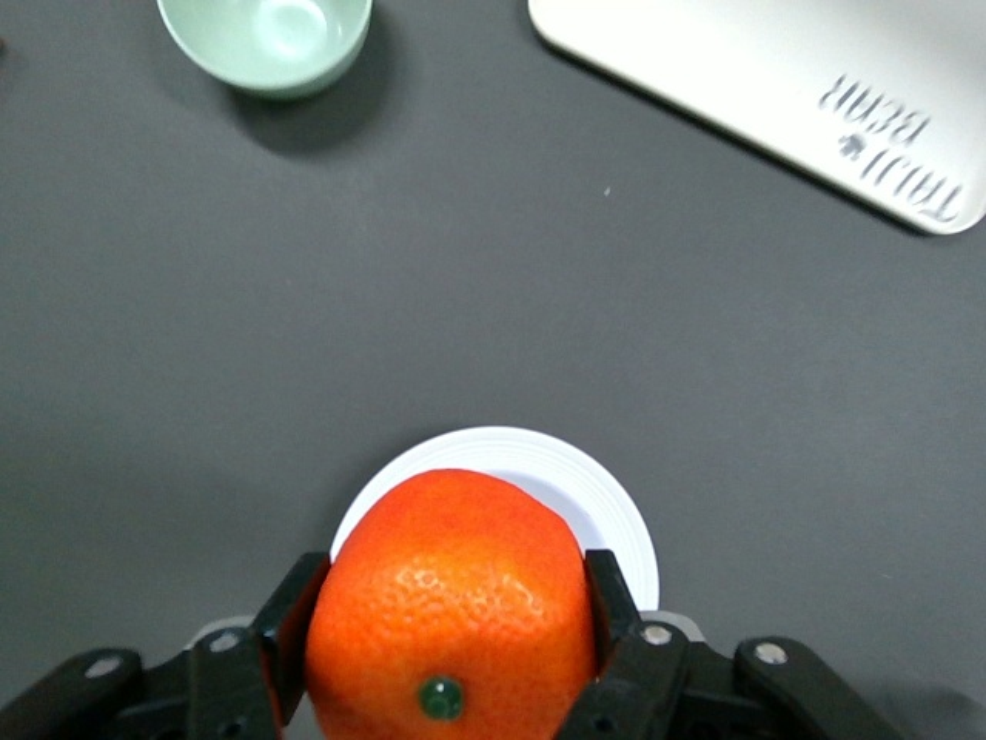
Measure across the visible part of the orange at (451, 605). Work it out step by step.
Real span ≈ 5.8 cm
Edge pixels: (318, 605), (589, 605)
Apparent span = 589 - 318 = 271 px
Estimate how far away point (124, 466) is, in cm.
41.4
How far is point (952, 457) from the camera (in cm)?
45.3
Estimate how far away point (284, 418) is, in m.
0.423
